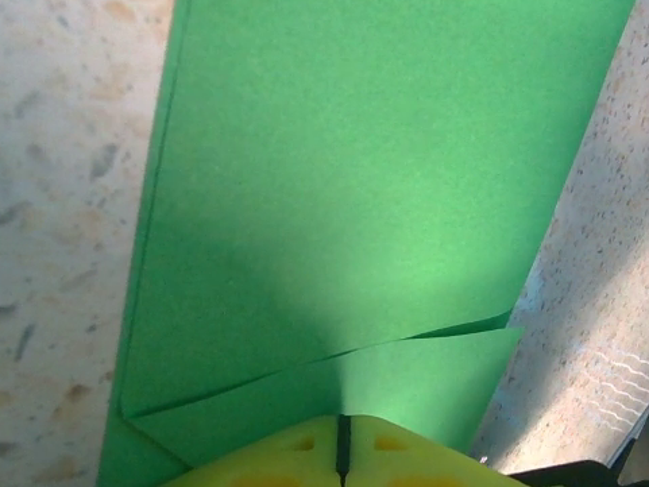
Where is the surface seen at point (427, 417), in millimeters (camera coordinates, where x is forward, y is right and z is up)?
(115, 23, -39)

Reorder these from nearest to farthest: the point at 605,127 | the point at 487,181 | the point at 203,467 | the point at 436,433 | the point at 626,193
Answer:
the point at 203,467, the point at 487,181, the point at 436,433, the point at 605,127, the point at 626,193

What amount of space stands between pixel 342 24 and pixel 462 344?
0.251 feet

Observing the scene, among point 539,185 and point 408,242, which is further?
point 539,185

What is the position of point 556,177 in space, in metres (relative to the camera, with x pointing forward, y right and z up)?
(0.121, 0.054, 0.015)

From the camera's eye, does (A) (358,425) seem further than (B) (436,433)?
No

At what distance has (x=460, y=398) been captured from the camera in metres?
0.124

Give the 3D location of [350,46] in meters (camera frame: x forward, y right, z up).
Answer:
(0.063, 0.003, 0.024)

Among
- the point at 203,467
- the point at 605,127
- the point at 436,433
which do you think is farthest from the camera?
the point at 605,127

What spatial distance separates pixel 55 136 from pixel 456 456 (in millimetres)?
63

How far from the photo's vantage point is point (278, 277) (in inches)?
2.69

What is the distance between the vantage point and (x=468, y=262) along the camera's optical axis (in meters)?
0.103

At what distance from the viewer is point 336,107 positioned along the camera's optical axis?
2.55 inches

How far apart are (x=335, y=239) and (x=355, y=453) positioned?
1.20 inches

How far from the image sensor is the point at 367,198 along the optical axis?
75 mm

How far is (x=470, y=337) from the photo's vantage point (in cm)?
11.5

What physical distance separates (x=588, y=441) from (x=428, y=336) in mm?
247

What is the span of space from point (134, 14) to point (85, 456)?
4.7cm

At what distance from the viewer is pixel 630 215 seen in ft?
0.628

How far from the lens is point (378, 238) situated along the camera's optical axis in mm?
80

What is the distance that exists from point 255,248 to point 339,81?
0.023m

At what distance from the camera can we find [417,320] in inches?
3.84
